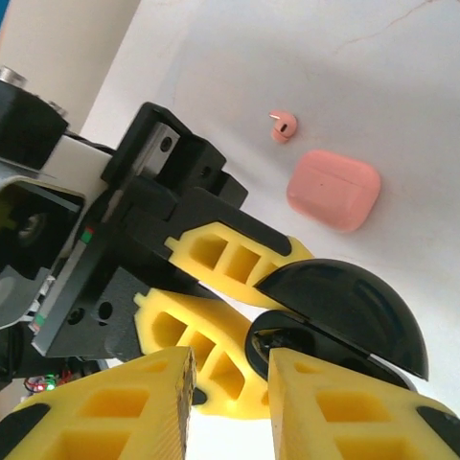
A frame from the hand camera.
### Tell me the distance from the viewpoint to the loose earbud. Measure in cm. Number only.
28

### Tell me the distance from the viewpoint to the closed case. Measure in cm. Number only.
23

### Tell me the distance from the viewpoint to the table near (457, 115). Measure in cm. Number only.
21

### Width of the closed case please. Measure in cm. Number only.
6

